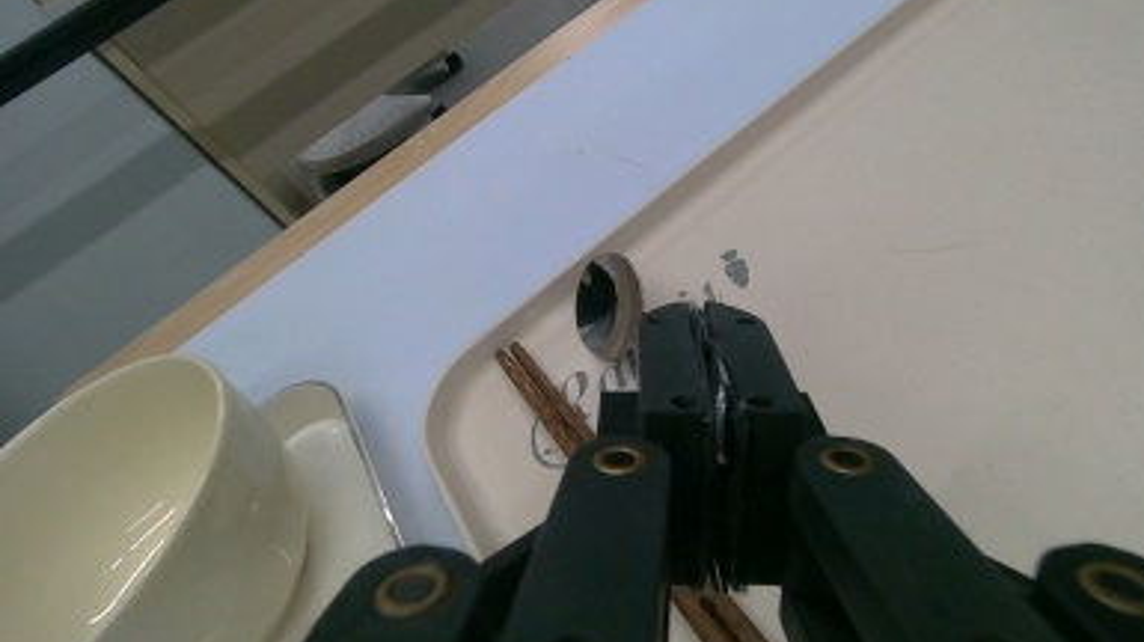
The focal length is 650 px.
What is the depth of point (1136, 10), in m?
0.239
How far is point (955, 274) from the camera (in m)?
0.199
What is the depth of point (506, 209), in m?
0.321
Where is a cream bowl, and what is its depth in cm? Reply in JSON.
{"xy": [120, 500], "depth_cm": 23.3}
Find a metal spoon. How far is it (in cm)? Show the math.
Position in the image: (604, 301)
Opposite edges: (609, 254), (609, 364)
Size in the image = 364 - 254 = 110 px
True size ≈ 3.7 cm
Depth = focal length × true size / size in the image = 650 × 3.7 / 110 = 21.9 cm
